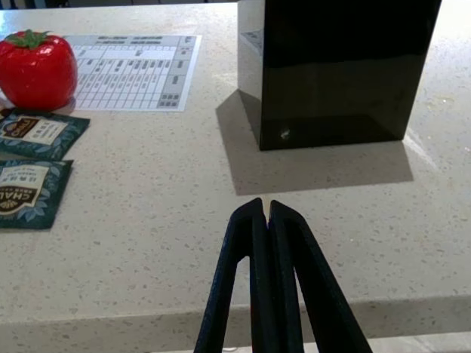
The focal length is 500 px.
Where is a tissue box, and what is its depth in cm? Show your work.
Pixel: (337, 49)
Endpoints: (262, 58), (426, 58)
Size in the image = 426 - 262 = 164 px
Real size ≈ 13.2 cm
Depth = focal length × real size / size in the image = 500 × 13.2 / 164 = 40.2 cm
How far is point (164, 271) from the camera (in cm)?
32.8
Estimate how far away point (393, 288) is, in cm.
31.3
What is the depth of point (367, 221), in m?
0.362
